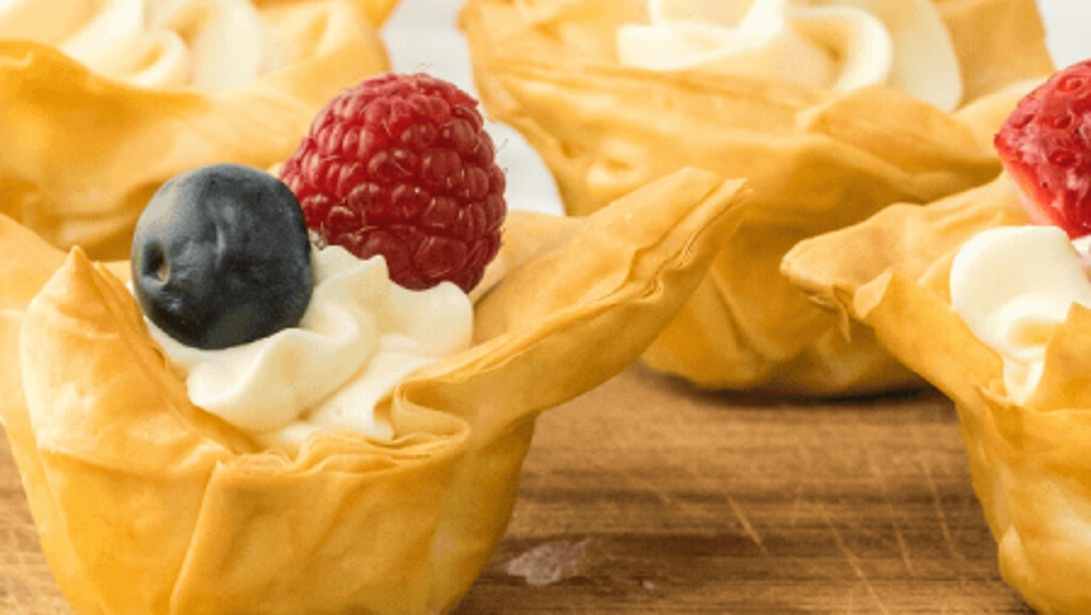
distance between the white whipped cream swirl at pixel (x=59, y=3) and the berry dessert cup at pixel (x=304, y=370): 7 cm
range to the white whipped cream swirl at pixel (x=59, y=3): 44 cm
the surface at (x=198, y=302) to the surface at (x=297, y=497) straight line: 2 cm
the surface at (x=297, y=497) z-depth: 38 cm
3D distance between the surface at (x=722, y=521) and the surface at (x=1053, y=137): 5 cm
